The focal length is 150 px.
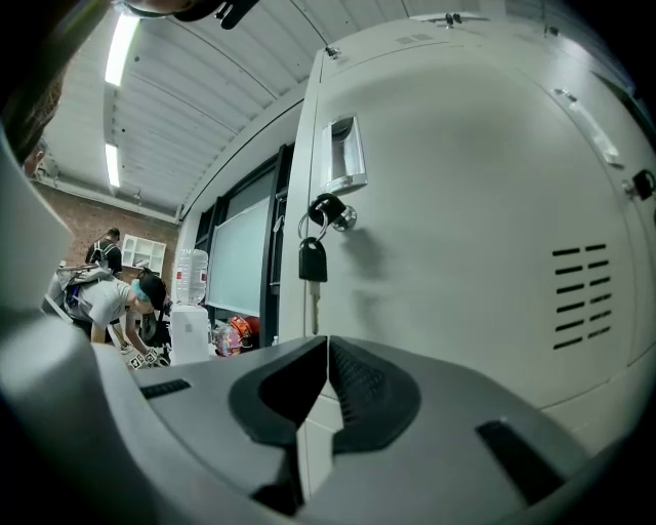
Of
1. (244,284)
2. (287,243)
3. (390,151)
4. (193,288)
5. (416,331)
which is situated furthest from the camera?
(244,284)

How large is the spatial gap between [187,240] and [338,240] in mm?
3883

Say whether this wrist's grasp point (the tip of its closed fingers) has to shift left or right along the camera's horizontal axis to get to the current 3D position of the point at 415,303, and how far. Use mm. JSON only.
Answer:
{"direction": "right", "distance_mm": 59}

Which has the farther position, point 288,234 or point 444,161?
point 288,234

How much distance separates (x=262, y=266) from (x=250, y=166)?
1518 millimetres

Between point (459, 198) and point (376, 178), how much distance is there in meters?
0.06

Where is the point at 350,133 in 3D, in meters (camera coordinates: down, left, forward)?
(-0.125, -0.023, 0.128)

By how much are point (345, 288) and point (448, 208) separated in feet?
0.28

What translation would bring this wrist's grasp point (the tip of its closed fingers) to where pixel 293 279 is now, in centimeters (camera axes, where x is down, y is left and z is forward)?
(-3.5, 2.2, 2.6)

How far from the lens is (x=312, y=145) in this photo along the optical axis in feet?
0.52

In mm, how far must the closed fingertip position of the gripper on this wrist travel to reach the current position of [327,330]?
7

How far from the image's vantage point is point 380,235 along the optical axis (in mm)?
100

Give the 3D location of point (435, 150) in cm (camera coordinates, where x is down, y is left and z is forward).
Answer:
(-8.1, -8.0, 8.6)

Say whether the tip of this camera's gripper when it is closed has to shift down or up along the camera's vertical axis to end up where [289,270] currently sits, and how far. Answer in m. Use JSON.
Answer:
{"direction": "up", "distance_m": 0.043}

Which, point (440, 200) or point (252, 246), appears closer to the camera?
point (440, 200)

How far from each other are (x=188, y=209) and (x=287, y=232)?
4.07m

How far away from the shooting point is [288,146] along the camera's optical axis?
1507mm

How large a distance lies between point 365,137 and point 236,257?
1.97 metres

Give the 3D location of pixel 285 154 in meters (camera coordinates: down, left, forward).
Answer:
(-1.148, 0.455, 1.465)

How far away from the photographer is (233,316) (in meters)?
1.63

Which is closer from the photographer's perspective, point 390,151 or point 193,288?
point 390,151

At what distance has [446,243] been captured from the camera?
0.08 meters

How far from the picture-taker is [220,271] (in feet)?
6.30

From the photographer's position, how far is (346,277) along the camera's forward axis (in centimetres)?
10.7

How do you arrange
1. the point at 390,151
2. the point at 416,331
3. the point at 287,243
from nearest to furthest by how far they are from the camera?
the point at 416,331 → the point at 390,151 → the point at 287,243

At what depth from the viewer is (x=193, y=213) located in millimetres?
2681

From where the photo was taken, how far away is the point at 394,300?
0.290 ft
